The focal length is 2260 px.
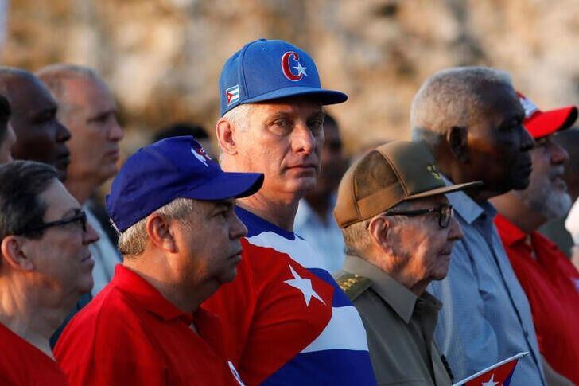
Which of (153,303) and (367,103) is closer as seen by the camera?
(153,303)

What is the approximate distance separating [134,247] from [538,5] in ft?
79.8

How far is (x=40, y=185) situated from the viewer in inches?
232

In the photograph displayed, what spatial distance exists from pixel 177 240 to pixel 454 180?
12.6 ft

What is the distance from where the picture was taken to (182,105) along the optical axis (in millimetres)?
28516

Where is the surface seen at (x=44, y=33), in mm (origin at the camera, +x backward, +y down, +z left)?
(-29219, -2060, 3167)

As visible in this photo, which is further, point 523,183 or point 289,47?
point 523,183

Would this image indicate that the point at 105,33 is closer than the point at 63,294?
No

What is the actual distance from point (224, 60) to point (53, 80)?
53.0 ft

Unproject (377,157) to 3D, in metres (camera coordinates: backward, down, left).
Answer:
(-8.33, -0.13, -0.32)

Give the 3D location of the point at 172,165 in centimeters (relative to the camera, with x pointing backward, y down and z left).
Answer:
(-616, -8, 32)

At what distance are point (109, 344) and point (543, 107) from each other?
23049 millimetres

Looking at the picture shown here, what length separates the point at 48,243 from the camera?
19.0 ft

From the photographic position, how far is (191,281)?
20.0ft

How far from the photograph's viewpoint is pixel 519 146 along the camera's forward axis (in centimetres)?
985

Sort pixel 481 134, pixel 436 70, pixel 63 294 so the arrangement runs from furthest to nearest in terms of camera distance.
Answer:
pixel 436 70
pixel 481 134
pixel 63 294

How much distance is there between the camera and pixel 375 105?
29219 millimetres

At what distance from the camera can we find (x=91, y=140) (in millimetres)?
11664

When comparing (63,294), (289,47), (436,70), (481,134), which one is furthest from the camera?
(436,70)

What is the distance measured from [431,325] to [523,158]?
197cm

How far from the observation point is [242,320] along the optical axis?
6531 millimetres

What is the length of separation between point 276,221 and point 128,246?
1.03 meters

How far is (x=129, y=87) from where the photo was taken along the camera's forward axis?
93.1 ft
